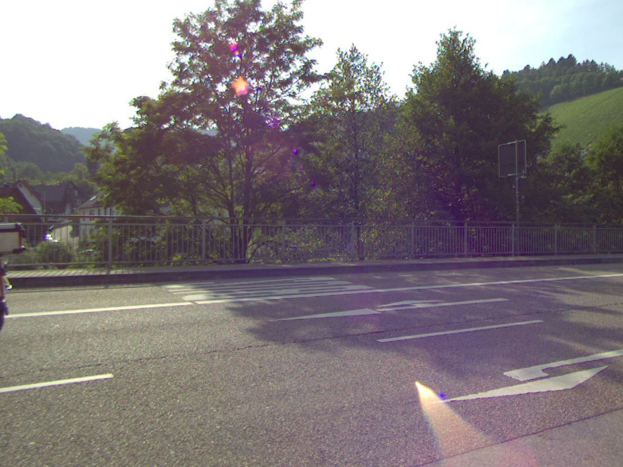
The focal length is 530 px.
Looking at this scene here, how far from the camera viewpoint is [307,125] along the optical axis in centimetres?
1849

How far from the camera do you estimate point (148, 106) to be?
1974 centimetres

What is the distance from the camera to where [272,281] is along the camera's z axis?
1128 cm

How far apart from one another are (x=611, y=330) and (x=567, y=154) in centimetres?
3913

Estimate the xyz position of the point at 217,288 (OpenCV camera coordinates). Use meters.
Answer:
(-1.76, 0.98, 10.07)

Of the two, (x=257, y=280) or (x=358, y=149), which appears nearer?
(x=257, y=280)

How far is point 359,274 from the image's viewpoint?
41.4 feet

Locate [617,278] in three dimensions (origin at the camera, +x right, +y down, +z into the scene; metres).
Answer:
(7.44, 1.05, 12.60)

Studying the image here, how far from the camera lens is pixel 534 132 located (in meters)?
27.0

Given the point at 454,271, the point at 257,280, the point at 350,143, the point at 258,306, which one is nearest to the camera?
the point at 258,306

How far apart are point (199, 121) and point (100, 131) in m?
3.58

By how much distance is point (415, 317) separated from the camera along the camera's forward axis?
25.0 ft

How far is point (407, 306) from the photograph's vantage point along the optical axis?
27.5 feet

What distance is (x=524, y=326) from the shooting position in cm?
711

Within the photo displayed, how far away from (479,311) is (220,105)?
12357 millimetres

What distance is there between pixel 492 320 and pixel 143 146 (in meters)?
13.7

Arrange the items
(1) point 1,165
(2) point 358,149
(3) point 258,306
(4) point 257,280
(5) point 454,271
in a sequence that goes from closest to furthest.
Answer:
(3) point 258,306 → (4) point 257,280 → (5) point 454,271 → (1) point 1,165 → (2) point 358,149

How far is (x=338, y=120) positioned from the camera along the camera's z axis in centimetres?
2339

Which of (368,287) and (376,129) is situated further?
(376,129)

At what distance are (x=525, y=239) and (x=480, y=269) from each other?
10675 mm

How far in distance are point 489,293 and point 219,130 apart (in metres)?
13.2

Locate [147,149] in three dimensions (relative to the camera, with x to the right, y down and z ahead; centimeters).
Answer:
(-548, -273, 1790)

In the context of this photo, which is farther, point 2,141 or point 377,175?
point 377,175
